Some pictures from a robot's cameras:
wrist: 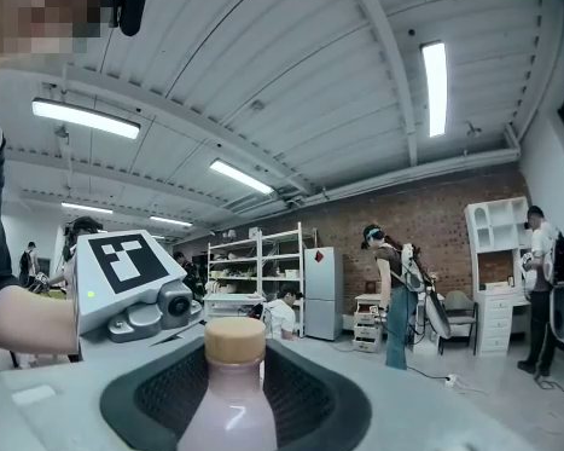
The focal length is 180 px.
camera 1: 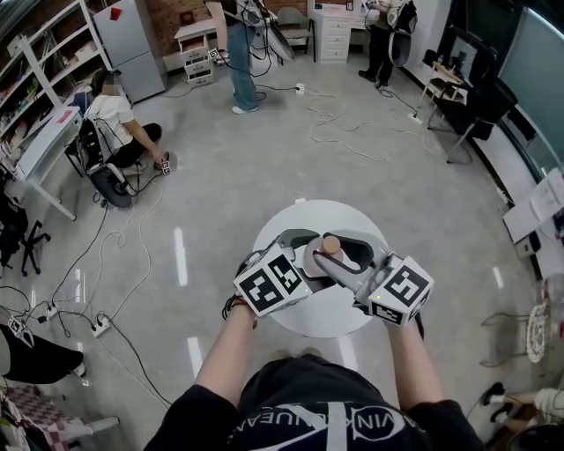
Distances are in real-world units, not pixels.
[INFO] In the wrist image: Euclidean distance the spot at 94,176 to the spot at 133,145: 1.06 m
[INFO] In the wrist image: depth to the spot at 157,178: 2.93 m
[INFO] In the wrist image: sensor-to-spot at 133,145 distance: 1.99 m
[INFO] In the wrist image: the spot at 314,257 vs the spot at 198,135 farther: the spot at 314,257
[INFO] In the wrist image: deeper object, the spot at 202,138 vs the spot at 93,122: the spot at 202,138
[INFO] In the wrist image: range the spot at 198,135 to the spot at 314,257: 2.50 m
